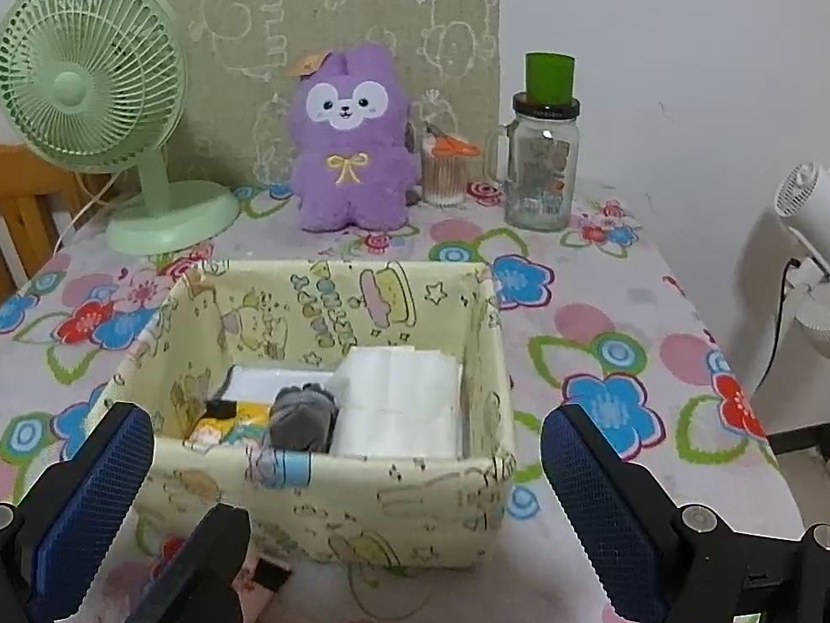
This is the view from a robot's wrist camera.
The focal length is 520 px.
The width across the purple plush works out to 124 mm.
Ranking the green fan and the purple plush by depth, the farther comes out as the purple plush.
The scene depth at the green lid is 454 mm.
